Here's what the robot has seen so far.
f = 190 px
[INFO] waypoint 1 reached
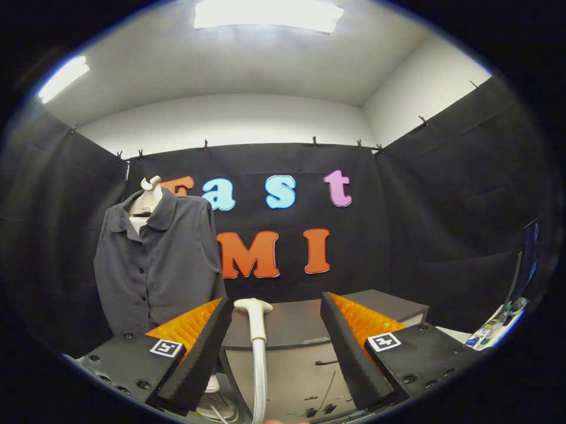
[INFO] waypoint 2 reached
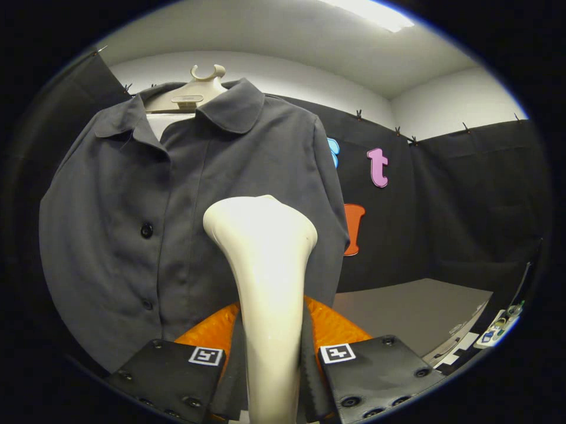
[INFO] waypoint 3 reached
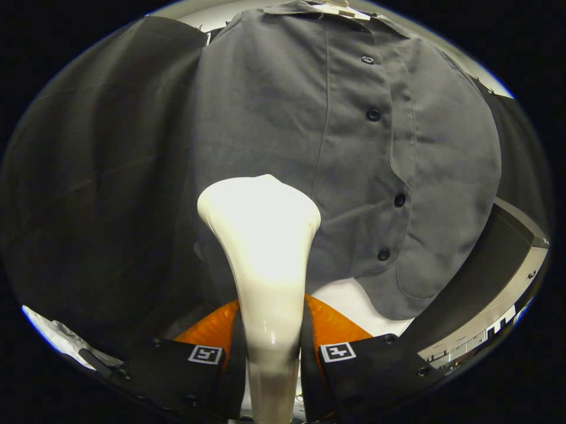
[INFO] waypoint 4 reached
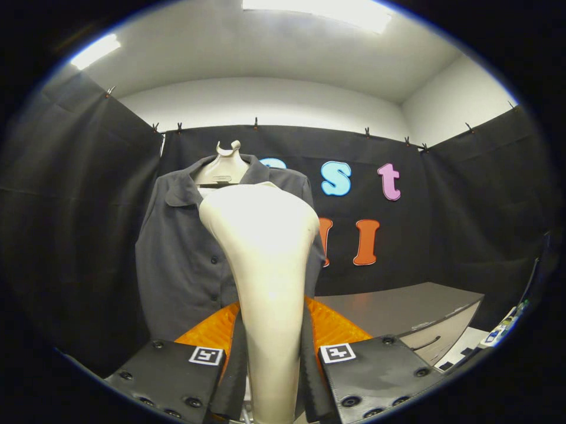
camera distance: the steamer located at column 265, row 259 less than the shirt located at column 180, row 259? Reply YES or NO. YES
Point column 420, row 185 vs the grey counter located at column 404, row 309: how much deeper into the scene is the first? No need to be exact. about 32 inches
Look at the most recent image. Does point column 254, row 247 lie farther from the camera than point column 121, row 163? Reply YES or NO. NO
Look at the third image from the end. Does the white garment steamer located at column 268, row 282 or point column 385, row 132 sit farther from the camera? point column 385, row 132
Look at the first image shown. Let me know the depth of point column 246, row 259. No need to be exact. about 46 inches
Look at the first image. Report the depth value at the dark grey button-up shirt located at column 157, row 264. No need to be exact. about 17 inches
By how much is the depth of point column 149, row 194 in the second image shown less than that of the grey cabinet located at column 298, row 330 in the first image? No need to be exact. 10 inches
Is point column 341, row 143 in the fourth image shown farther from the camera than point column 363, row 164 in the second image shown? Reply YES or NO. YES
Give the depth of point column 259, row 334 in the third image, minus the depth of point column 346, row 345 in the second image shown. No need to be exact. 1 inch
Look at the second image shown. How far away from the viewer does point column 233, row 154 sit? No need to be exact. about 8 inches
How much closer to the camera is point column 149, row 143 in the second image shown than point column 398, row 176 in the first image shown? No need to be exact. 43 inches
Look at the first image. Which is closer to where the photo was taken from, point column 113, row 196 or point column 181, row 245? point column 181, row 245
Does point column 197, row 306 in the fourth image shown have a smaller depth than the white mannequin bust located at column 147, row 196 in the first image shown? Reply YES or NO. YES
